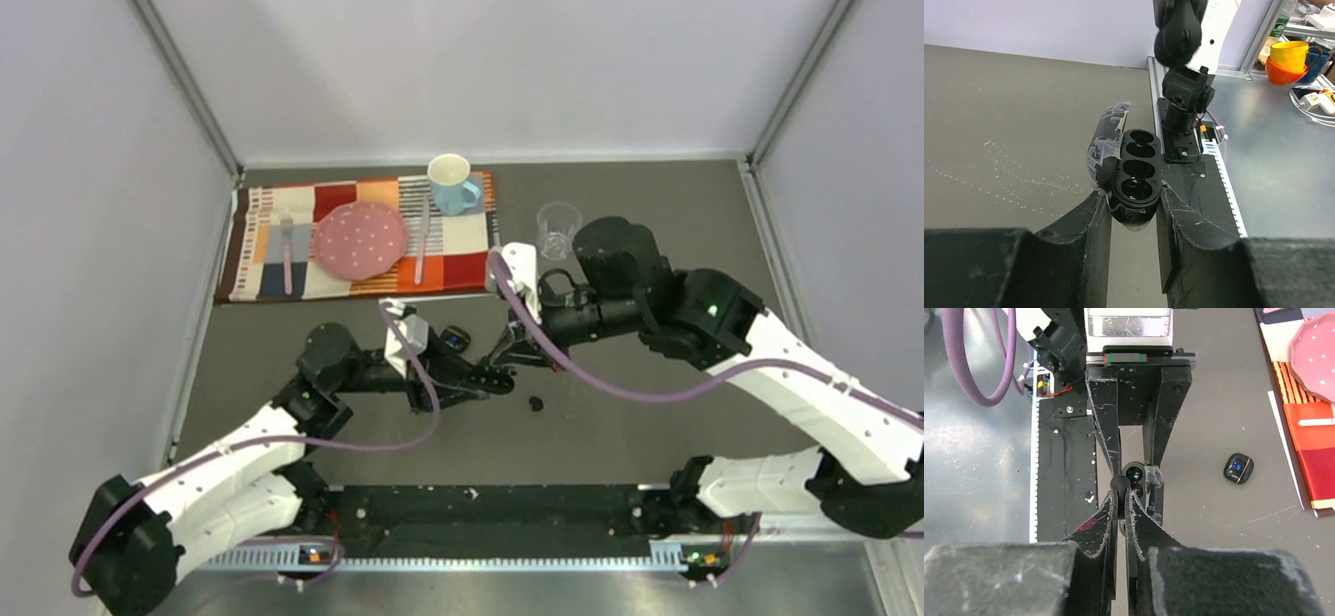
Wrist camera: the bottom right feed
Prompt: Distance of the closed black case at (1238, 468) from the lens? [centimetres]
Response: 43.9

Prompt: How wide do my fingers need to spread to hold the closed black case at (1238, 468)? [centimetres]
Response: 4.4

